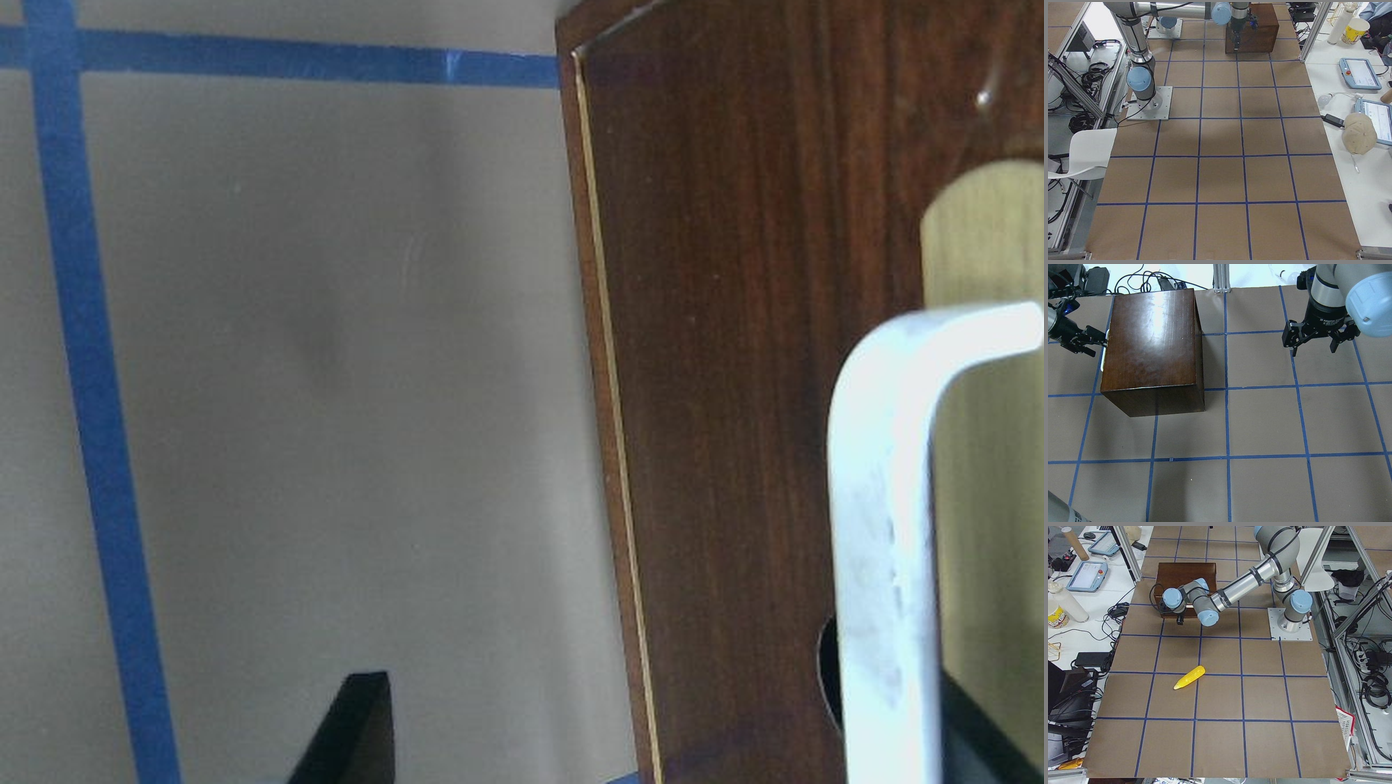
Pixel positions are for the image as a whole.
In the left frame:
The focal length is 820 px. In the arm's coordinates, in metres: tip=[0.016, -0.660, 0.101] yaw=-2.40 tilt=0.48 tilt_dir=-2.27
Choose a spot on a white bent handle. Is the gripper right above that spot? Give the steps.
White bent handle: at (888, 547)
Where the gripper would land: (458, 564)
Offset right in the image: about 0.014 m
Offset up in the image: about 0.036 m
Image right, in the arm's axes = (cos(yaw), sin(yaw)) = (cos(-2.40), sin(-2.40)) = (-0.737, -0.675)
Image up, in the arm's axes = (-sin(yaw), cos(yaw)) = (0.675, -0.737)
Move = offset right * image right + offset up * image up = 0.014 * (-0.737, -0.675) + 0.036 * (0.675, -0.737) = (0.014, -0.036) m
New position = tip + move = (0.016, -0.660) + (0.014, -0.036) = (0.030, -0.696) m
Distance to move = sqrt(0.014^2 + (-0.036)^2) = 0.039 m
Lined up (within 0.02 m)? 0.039 >= 0.02, so no
